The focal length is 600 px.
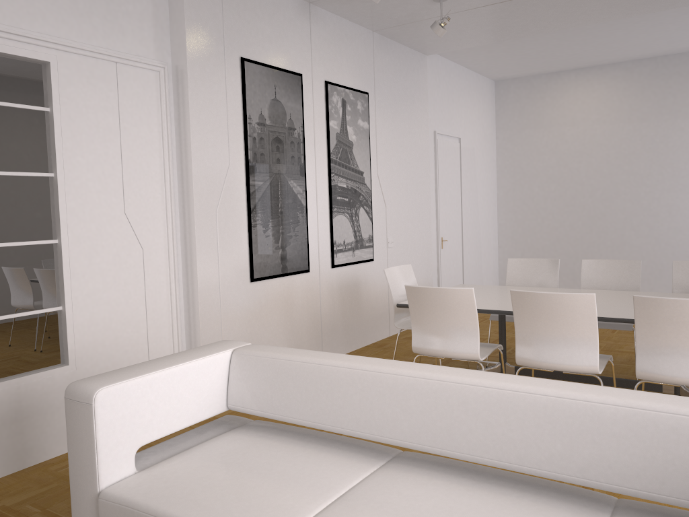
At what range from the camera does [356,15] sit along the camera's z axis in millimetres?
5838

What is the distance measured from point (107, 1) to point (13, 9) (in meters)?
0.65

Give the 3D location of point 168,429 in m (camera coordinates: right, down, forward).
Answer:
(-0.67, 0.70, 2.27)

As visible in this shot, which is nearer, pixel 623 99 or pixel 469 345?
pixel 469 345

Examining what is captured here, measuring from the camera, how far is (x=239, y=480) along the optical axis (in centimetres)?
201

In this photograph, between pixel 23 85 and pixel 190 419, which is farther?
pixel 23 85

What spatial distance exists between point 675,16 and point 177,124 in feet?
19.1

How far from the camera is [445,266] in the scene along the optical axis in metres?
8.31

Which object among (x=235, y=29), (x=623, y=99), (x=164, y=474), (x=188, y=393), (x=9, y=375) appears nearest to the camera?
(x=164, y=474)

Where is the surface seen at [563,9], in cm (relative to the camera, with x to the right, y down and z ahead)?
(216, -232, 587)

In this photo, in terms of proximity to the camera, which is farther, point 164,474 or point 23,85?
point 23,85

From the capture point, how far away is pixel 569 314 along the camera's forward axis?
336 cm

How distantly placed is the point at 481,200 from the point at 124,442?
318 inches

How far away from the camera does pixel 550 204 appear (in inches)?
379

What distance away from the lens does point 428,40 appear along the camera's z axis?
676 centimetres

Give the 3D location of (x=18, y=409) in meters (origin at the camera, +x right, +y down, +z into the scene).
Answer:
(-1.87, 0.94, 3.42)

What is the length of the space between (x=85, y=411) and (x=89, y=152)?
87.7 inches

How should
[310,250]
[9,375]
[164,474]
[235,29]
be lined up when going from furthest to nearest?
[310,250], [235,29], [9,375], [164,474]

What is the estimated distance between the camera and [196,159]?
14.1ft

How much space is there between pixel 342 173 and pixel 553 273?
218 centimetres

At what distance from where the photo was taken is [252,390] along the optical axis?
2.44 m

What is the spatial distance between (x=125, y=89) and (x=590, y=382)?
3825 mm

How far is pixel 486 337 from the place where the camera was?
647 centimetres
